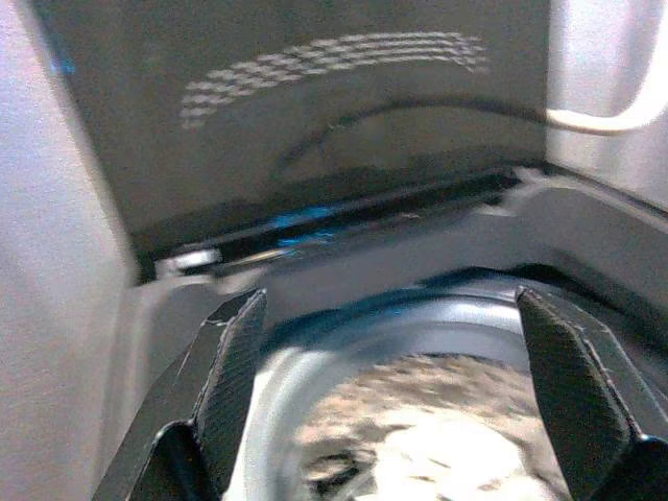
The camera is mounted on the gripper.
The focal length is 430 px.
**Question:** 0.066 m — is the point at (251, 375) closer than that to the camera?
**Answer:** Nope

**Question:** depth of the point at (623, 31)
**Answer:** Approximately 0.549 m

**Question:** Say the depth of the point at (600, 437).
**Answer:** Approximately 0.073 m

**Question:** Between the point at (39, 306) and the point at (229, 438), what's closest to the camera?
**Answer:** The point at (229, 438)

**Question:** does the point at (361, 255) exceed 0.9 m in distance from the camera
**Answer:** Nope

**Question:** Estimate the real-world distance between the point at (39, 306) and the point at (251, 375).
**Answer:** Approximately 0.413 m

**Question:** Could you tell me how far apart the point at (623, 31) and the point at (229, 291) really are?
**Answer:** Approximately 0.581 m

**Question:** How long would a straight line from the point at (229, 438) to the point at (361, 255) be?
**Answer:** Approximately 0.339 m

